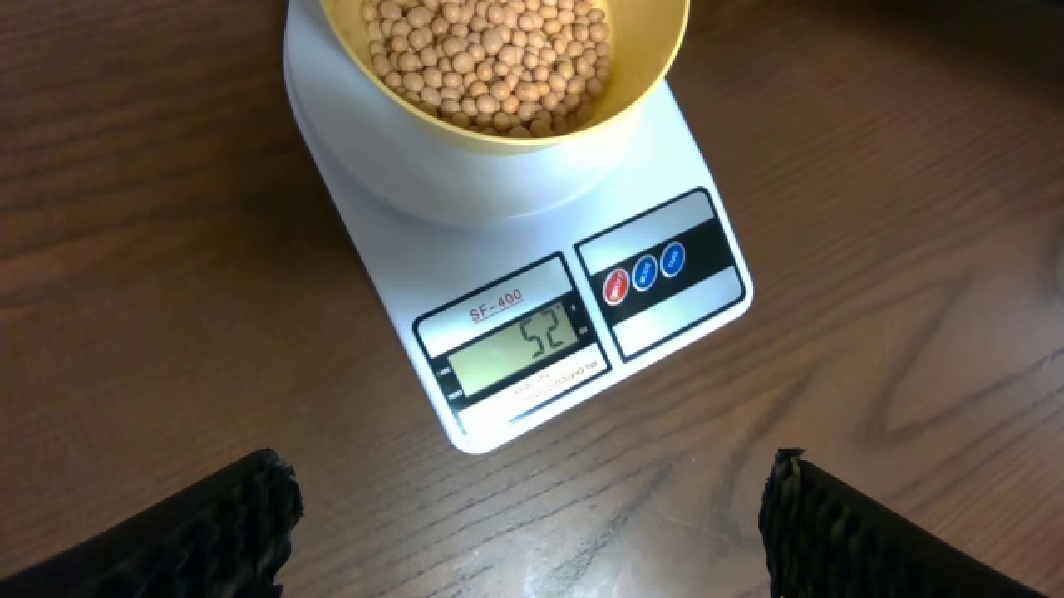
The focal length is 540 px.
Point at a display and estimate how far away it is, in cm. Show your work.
Pixel: (541, 333)
Endpoints: (456, 376), (568, 321)
Size in pixels = sqrt((568 - 456)**2 + (376 - 321)**2) = 125 px
Physical size ~ 5.1 cm
Distance = focal length * physical size / size in pixels = 540 * 5.1 / 125 = 22.0 cm
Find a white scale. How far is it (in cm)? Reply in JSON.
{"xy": [549, 293], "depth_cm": 22.5}
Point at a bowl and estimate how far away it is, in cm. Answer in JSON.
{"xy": [644, 40], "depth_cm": 19.5}
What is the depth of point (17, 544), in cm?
19.9
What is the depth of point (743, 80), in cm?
27.6
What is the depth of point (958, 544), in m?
0.277
